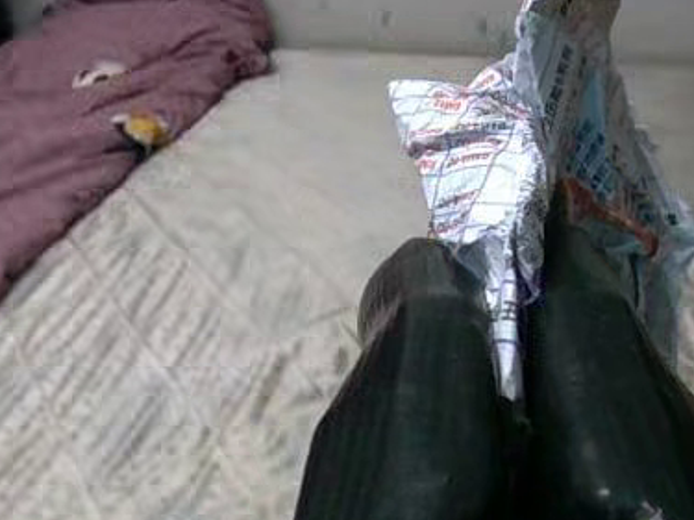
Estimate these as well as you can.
<question>Which one is farther, camera-wise: the spot at (176, 0) or the spot at (265, 339)?
A) the spot at (176, 0) B) the spot at (265, 339)</question>
<answer>A)</answer>
<question>How far into the scene is the spot at (30, 113), counting from the camera?
A) 2278 mm B) 560 mm C) 277 mm D) 1129 mm</question>
<answer>D)</answer>
<question>I'd like the distance from the camera to the spot at (39, 282).
A) 422 mm B) 837 mm C) 1658 mm D) 3287 mm</question>
<answer>B)</answer>
<question>Next, the distance between the spot at (39, 282) and the spot at (291, 230).
A) 36 mm B) 70 mm C) 138 mm D) 270 mm</question>
<answer>D)</answer>
